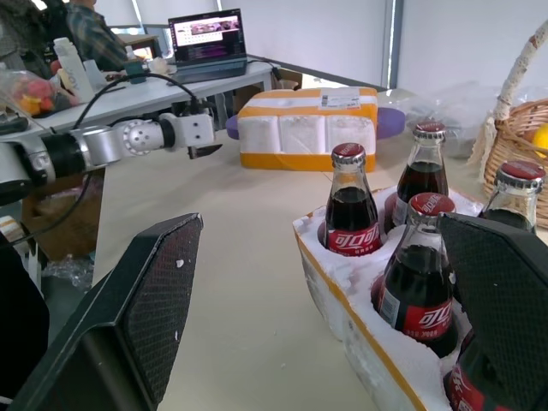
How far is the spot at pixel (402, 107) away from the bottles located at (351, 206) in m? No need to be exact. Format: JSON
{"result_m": 0.46}
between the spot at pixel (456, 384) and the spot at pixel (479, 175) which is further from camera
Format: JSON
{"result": "spot at pixel (479, 175)"}
